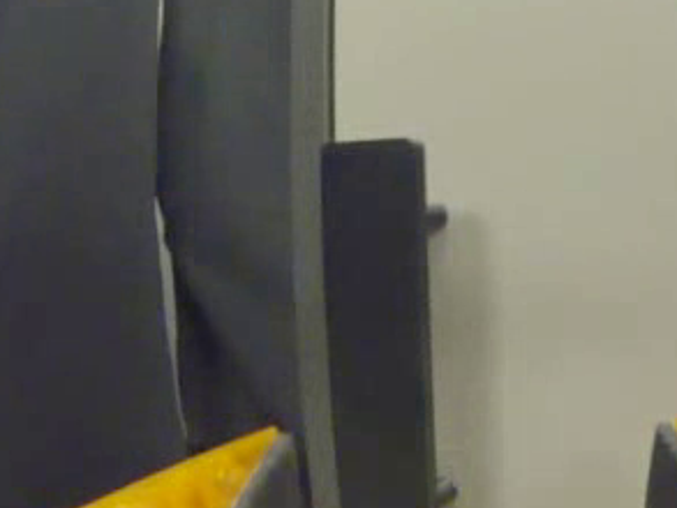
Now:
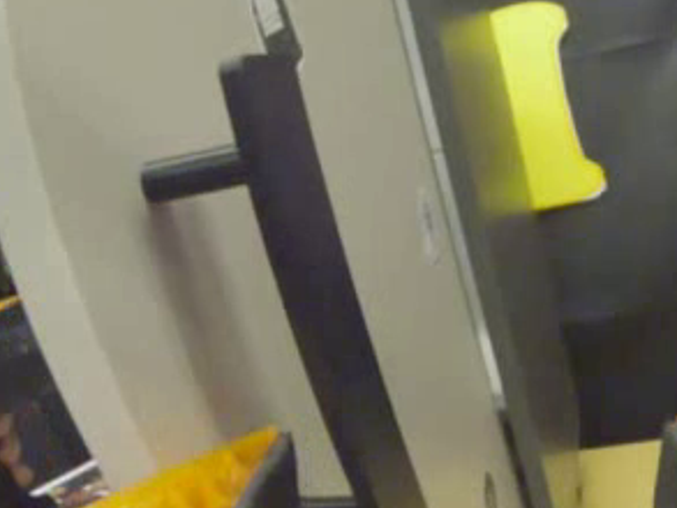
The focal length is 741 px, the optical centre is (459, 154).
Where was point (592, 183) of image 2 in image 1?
out of view
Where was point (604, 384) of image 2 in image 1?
out of view
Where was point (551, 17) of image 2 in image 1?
out of view
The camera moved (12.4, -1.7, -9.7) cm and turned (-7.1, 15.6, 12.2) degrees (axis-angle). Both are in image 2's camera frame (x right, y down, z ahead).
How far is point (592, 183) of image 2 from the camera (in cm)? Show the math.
In image 1: out of view, so can't triangulate
Depth ~ 99.7 cm
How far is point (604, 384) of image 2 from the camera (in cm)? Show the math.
In image 1: out of view, so can't triangulate
Depth ~ 103.1 cm
